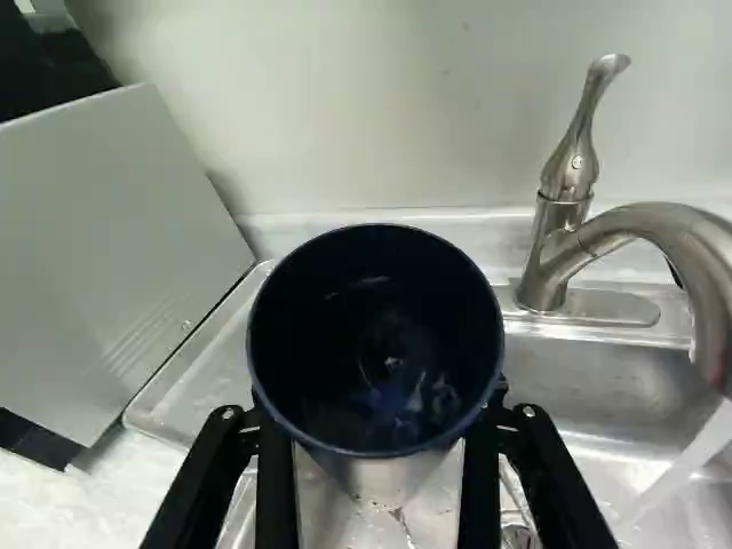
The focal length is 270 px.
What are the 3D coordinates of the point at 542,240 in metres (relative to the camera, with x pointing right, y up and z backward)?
(0.177, 0.049, -0.290)

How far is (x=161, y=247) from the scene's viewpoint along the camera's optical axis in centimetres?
36.8

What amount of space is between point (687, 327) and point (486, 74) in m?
0.370

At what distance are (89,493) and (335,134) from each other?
539mm

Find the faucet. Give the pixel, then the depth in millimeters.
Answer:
(561, 253), 262 millimeters

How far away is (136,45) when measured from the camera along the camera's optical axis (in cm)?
37.6

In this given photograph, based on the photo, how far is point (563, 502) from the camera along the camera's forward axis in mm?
85

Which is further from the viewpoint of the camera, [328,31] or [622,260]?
[622,260]

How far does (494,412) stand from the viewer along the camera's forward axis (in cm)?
12.1

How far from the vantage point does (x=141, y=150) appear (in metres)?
0.333

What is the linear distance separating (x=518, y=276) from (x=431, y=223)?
15.5 cm

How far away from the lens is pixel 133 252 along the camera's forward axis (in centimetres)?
33.6

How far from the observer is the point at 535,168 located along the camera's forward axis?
357 millimetres

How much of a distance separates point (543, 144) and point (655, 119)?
4.37 inches

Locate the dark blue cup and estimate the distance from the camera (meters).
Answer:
(376, 332), 0.161 meters

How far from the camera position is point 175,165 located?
0.374 m

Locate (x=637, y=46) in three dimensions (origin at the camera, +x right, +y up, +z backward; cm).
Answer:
(25.8, 23.8, -25.6)

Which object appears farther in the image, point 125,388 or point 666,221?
point 125,388

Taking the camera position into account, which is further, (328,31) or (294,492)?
(328,31)
